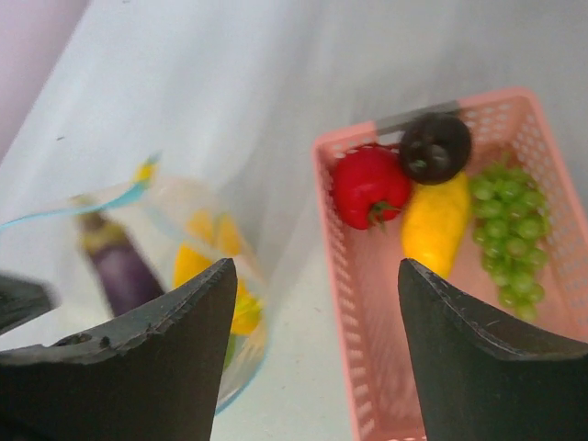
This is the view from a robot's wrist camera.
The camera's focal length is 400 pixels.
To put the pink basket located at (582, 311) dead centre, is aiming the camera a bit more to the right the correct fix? yes
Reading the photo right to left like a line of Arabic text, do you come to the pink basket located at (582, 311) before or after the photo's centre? before
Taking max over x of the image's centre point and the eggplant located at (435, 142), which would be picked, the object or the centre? the object
